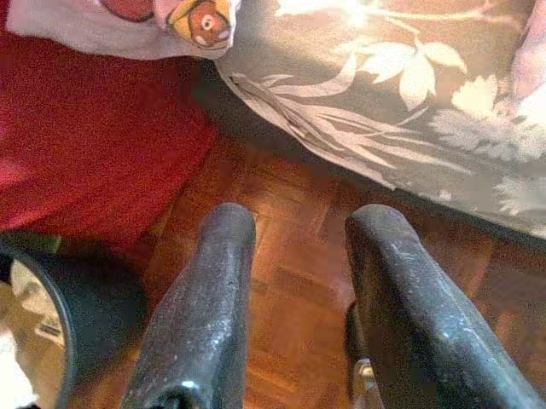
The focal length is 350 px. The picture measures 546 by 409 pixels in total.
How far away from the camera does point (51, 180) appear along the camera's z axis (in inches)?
16.72

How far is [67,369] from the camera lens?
39.4cm

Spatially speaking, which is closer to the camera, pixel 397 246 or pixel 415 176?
pixel 397 246

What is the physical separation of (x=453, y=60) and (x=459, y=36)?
0.020 m

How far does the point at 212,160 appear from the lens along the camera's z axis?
2.394ft

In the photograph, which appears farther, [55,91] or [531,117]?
[55,91]

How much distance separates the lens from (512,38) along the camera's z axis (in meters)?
0.285

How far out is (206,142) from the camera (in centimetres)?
68.7

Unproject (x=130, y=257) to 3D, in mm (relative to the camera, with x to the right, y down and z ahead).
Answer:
(-308, 113, 726)

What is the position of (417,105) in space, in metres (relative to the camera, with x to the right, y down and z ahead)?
(0.140, -0.098, 0.335)

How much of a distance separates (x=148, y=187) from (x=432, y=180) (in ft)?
1.520

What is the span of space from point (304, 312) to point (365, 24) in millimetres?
534

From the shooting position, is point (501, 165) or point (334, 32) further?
point (501, 165)

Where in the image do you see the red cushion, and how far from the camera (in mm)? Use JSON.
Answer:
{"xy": [95, 145], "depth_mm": 447}

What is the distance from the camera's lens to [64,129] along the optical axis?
39.5 centimetres

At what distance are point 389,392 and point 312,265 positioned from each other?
62.5 centimetres

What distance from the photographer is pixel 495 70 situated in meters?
0.295

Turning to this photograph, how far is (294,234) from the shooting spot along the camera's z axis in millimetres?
700
